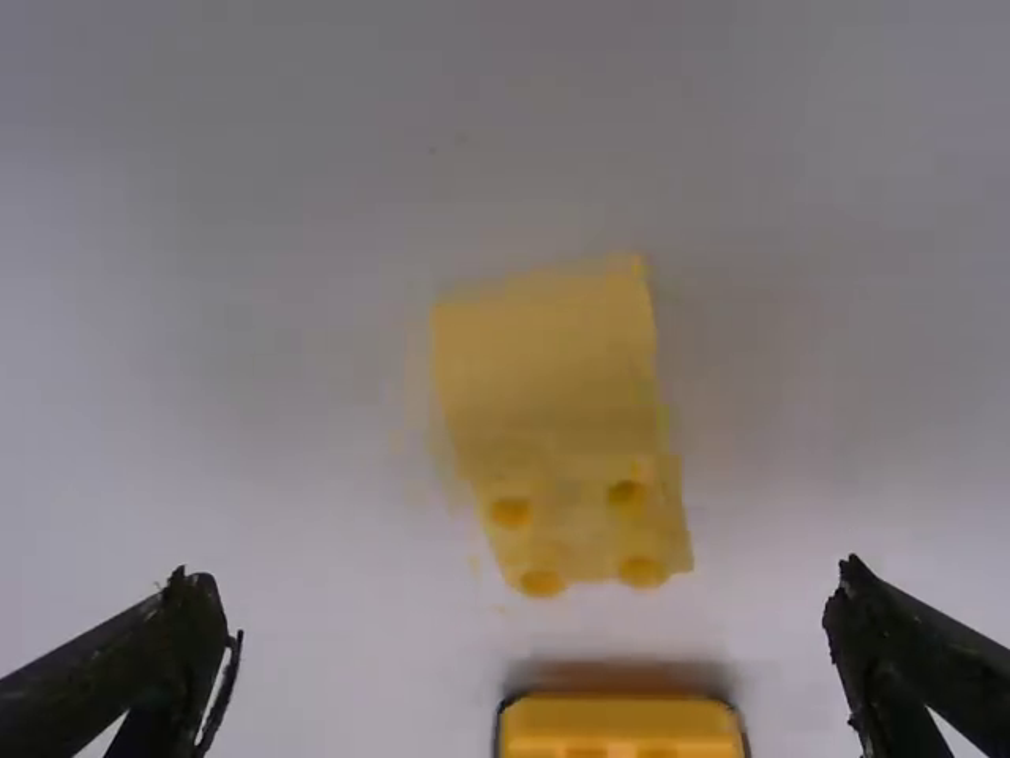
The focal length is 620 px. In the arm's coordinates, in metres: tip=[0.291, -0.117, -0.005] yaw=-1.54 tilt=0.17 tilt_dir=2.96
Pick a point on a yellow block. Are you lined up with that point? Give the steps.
Yellow block: at (542, 725)
Spot straight below the gripper: (526, 484)
Gap right in the image: about 0.004 m
Gap up in the image: about -0.060 m
Image right, in the arm's axes = (cos(yaw), sin(yaw)) = (cos(-1.54), sin(-1.54)) = (0.031, -1.000)
Image up, in the arm's axes = (-sin(yaw), cos(yaw)) = (1.000, 0.031)
Move = gap right * image right + gap up * image up = 0.004 * (0.031, -1.000) + (-0.060) * (1.000, 0.031) = (-0.060, -0.006) m
Goal = tip + move = (0.291, -0.117) + (-0.060, -0.006) = (0.231, -0.123) m
Distance to move = sqrt((-0.060)^2 + (-0.006)^2) = 0.060 m
Lined up (within 0.02 m)? 0.060 >= 0.02, so no
